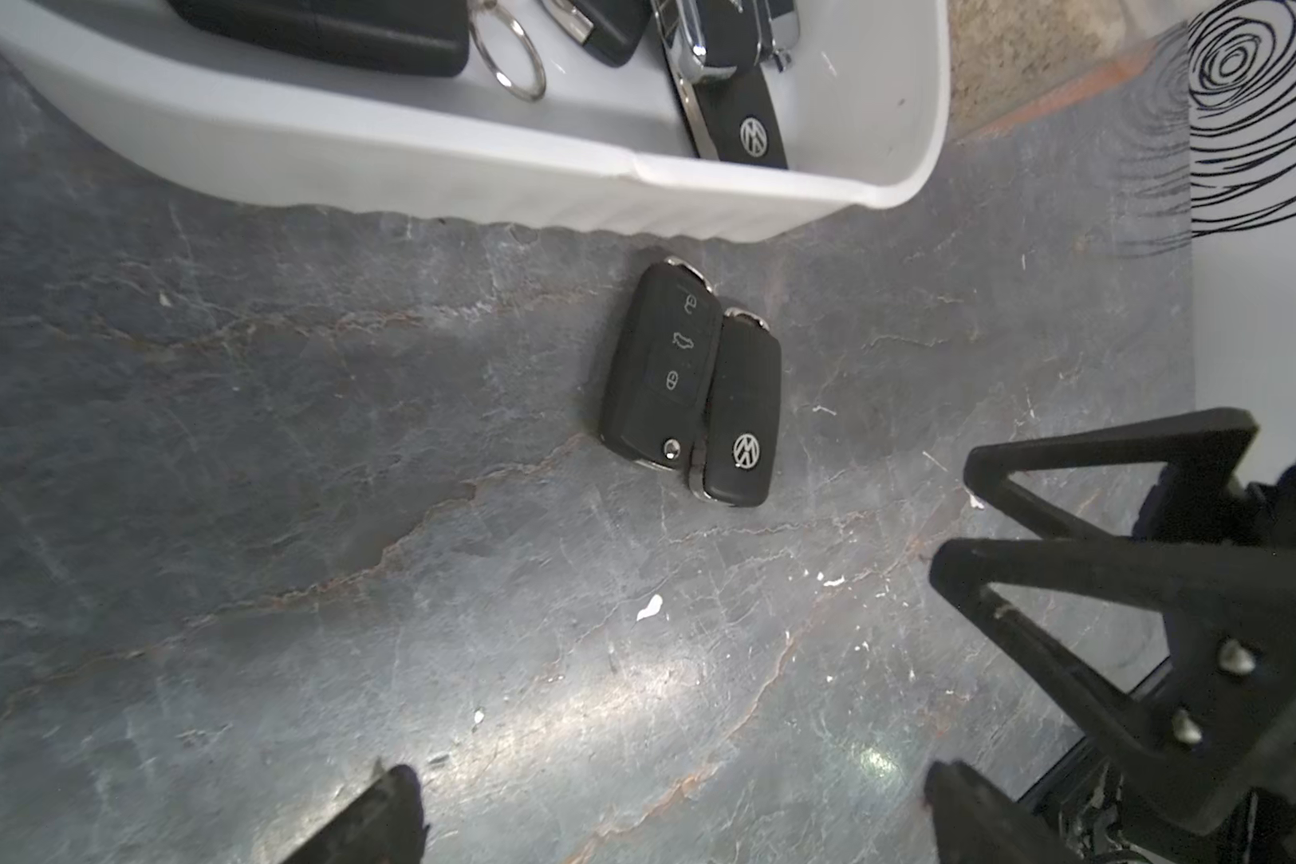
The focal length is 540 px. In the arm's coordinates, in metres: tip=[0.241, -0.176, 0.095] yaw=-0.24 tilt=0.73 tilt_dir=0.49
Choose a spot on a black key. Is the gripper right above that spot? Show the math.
Black key: at (667, 347)
Spot straight below the gripper: (516, 652)
Offset right in the picture ≈ 0.045 m
Offset up in the picture ≈ 0.091 m
Picture right, in the arm's axes = (cos(yaw), sin(yaw)) = (cos(-0.24), sin(-0.24)) = (0.971, -0.238)
Picture up, in the arm's axes = (-sin(yaw), cos(yaw)) = (0.238, 0.971)
Move = offset right * picture right + offset up * picture up = 0.045 * (0.971, -0.238) + 0.091 * (0.238, 0.971) = (0.065, 0.078) m
Target = tip + move = (0.241, -0.176) + (0.065, 0.078) = (0.306, -0.098) m
Length of the move = sqrt(0.065^2 + 0.078^2) = 0.102 m
Lined up (within 0.02 m)? 0.102 >= 0.02, so no
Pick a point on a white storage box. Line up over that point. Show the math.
White storage box: at (252, 124)
Spot straight below the gripper: (516, 652)
Offset right in the picture ≈ -0.061 m
Offset up in the picture ≈ 0.100 m
Picture right, in the arm's axes = (cos(yaw), sin(yaw)) = (cos(-0.24), sin(-0.24)) = (0.971, -0.238)
Picture up, in the arm's axes = (-sin(yaw), cos(yaw)) = (0.238, 0.971)
Move = offset right * picture right + offset up * picture up = -0.061 * (0.971, -0.238) + 0.100 * (0.238, 0.971) = (-0.035, 0.112) m
Target = tip + move = (0.241, -0.176) + (-0.035, 0.112) = (0.206, -0.064) m
Length of the move = sqrt((-0.035)^2 + 0.112^2) = 0.117 m
Lined up before the move (within 0.02 m)? 0.117 >= 0.02, so no
